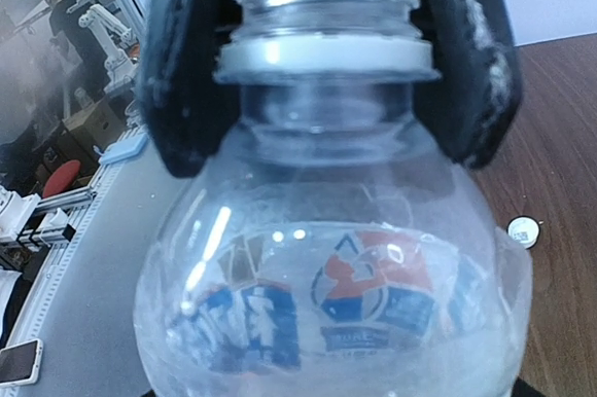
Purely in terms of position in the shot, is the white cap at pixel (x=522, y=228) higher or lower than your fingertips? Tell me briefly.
The white cap at pixel (x=522, y=228) is higher in the shot.
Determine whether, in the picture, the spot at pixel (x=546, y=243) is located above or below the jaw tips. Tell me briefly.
The spot at pixel (x=546, y=243) appears above the jaw tips in the picture.
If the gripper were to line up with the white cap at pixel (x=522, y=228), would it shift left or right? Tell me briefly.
Confirmed: right.
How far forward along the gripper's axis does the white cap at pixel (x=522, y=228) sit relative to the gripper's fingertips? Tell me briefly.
Roughly 0.189 meters ahead of the tips.
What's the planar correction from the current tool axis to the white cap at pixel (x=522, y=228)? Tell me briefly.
Go 0.182 meters to the right and 0.099 meters down.
